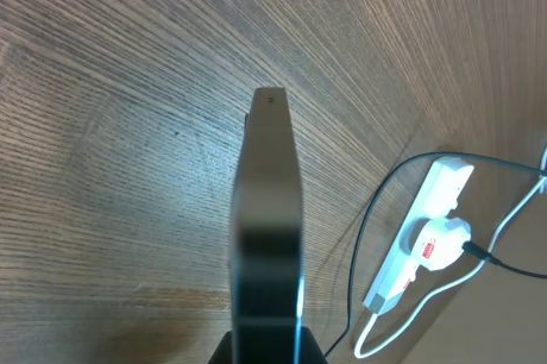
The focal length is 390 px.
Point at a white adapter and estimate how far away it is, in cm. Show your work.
Position in the image: (425, 226)
Endpoints: (400, 227), (458, 256)
Apparent size = √((458 - 400)² + (256 - 227)²) = 65 px
Real size ≈ 6.6 cm
Depth = focal length × real size / apparent size = 390 × 6.6 / 65 = 39.6 cm
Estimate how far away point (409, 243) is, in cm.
41.7
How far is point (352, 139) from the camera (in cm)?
28.0
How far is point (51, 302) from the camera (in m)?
0.189
